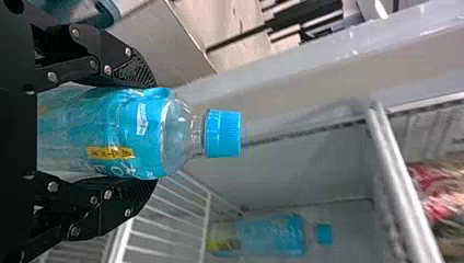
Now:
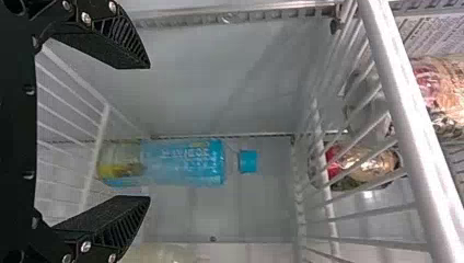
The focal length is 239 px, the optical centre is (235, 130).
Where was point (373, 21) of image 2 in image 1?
[381, 153]
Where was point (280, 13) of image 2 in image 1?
[323, 128]
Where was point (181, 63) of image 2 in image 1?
[258, 162]
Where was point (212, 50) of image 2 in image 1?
[279, 153]
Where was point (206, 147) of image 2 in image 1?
[285, 223]
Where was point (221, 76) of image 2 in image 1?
[290, 165]
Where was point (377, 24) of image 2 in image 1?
[383, 156]
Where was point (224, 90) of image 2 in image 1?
[295, 173]
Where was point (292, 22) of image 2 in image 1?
[335, 131]
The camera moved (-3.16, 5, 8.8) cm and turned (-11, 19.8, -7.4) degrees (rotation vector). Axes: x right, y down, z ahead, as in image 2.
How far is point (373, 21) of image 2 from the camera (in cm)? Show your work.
Match in image 1: (381, 153)
Lens distortion: small
Corrected for the turn = (381, 153) rotated by (11, -19.8, 7.4) degrees = (283, 118)
Disparity in y = 118 - 21 = 97 px
Pixels from centre = 118 - 130 = -12 px
Depth = (focal length × move down - pixels from centre × move ahead) / disparity = (239 × 5 - (-12) × 8.8) / 97 = (1195 - (-105.6)) / 97 = 1300.6 / 97 = 13.4 cm
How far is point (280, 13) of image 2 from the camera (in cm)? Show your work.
Match in image 1: (323, 128)
Lens distortion: small
Corrected for the turn = (323, 128) rotated by (11, -19.8, 7.4) degrees = (240, 88)
Disparity in y = 88 - 13 = 75 px
Pixels from centre = 88 - 130 = -42 px
Depth = (focal length × move down - pixels from centre × move ahead) / disparity = (239 × 5 - (-42) × 8.8) / 75 = (1195 - (-369.6)) / 75 = 1564.6 / 75 = 20.9 cm
